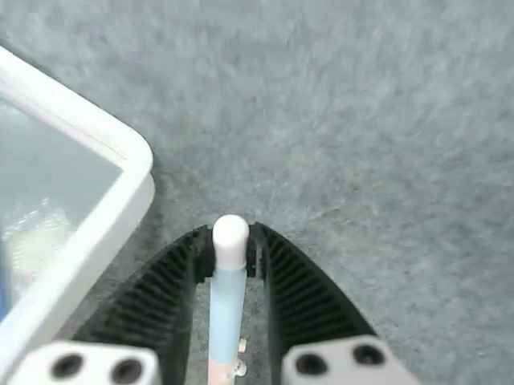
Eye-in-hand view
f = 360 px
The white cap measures 1.2 centimeters across.
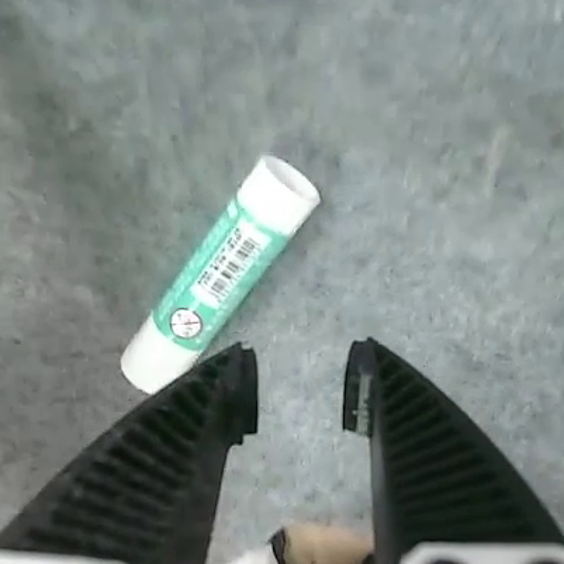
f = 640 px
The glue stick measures 1.9 centimeters across.
